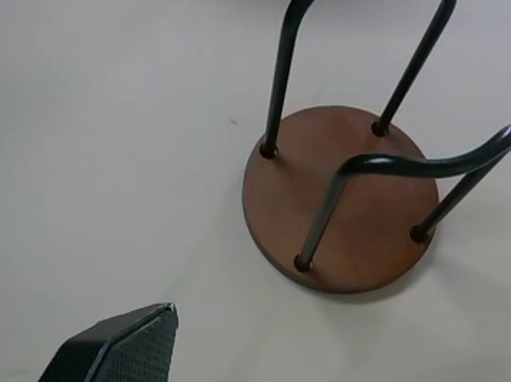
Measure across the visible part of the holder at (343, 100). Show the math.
Physical span ≈ 9.5 cm
Opposite edges: (278, 46), (460, 199)
Span in pixels = √((460 − 278)² + (199 − 46)²) = 238 px
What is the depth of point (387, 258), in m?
0.28
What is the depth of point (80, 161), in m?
0.27
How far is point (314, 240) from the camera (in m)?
0.23
